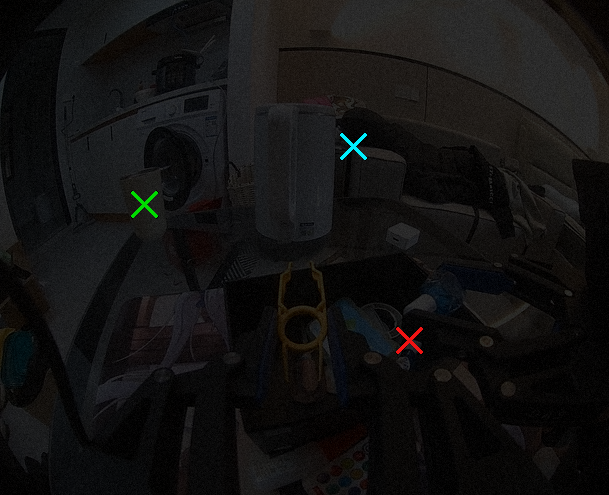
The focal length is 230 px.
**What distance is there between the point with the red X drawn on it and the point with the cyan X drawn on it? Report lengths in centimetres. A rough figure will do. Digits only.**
109

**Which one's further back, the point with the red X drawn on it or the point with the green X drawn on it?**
point with the green X drawn on it

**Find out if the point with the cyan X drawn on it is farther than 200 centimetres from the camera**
No

